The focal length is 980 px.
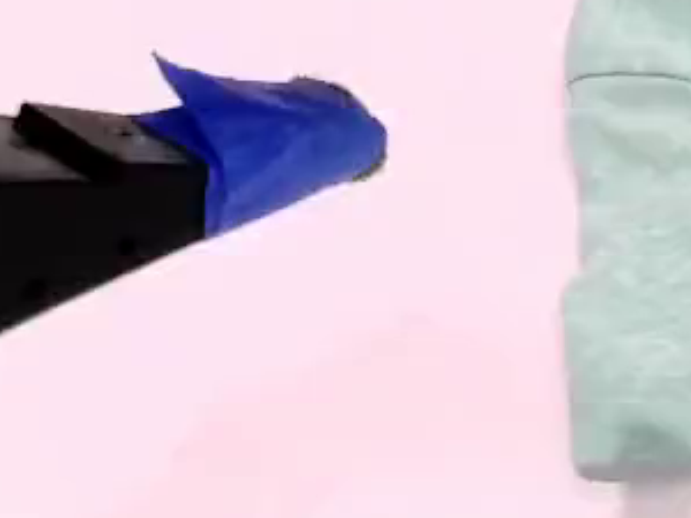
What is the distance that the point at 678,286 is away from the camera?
178 millimetres

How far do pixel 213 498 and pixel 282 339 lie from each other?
4.3 centimetres

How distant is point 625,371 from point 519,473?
3.1 centimetres

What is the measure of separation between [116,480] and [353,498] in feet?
0.283

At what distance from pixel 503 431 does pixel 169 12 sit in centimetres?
21.0

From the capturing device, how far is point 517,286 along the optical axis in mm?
205

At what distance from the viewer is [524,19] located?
22.4 cm

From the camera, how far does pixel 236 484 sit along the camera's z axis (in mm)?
247

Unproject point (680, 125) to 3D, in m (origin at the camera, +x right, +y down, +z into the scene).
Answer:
(0.065, -0.028, 0.184)

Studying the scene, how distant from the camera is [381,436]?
219 mm

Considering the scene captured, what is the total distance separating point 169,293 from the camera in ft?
0.958

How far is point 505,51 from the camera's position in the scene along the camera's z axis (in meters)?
0.225

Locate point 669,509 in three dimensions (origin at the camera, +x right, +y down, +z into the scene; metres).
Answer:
(0.055, 0.047, 0.170)

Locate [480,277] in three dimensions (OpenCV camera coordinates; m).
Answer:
(0.029, 0.004, 0.213)

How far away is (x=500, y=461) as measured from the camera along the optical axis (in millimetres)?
196

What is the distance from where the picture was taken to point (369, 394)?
22.5 cm

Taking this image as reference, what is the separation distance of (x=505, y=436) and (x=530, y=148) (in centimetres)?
6.7
